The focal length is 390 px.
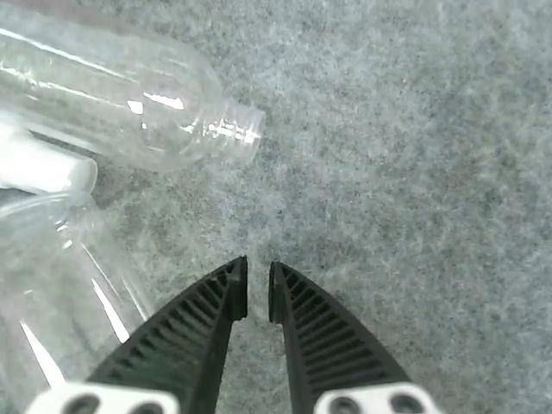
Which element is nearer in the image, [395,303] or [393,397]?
[393,397]

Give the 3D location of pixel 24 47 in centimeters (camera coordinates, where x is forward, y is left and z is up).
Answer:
(15.3, 10.2, 6.3)

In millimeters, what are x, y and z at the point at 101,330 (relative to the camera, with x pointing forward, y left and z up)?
(140, 66, -44)

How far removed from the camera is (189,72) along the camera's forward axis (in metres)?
0.152

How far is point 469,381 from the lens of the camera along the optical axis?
143mm

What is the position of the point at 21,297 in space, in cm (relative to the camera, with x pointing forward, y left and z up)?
(14.0, 9.5, -3.2)

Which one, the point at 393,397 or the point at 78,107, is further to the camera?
the point at 78,107

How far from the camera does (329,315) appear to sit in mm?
106

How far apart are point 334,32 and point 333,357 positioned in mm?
125

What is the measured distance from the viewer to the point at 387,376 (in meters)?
0.084

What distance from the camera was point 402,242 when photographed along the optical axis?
0.148m

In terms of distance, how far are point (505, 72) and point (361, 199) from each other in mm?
78

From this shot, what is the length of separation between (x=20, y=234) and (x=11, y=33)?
0.265 feet

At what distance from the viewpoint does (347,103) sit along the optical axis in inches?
6.04

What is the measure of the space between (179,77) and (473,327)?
0.147 m

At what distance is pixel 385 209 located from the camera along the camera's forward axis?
0.490 feet

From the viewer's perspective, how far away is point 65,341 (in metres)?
0.139

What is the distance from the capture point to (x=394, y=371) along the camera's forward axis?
8.5 cm

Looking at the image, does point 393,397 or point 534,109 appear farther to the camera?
point 534,109

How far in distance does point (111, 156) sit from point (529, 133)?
162 mm

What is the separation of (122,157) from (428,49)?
0.417ft
